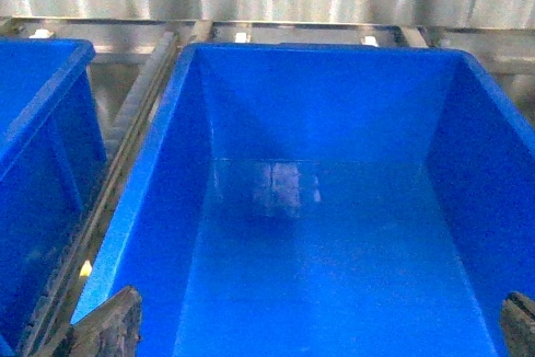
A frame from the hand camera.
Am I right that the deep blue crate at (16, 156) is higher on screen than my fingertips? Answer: Yes
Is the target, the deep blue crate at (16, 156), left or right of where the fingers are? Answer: Left
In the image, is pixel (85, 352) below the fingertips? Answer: Yes
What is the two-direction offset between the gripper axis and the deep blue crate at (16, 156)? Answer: 23.0 centimetres to the left and 7.9 centimetres down
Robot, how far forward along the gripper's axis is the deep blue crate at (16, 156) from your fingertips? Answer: 26.7 centimetres
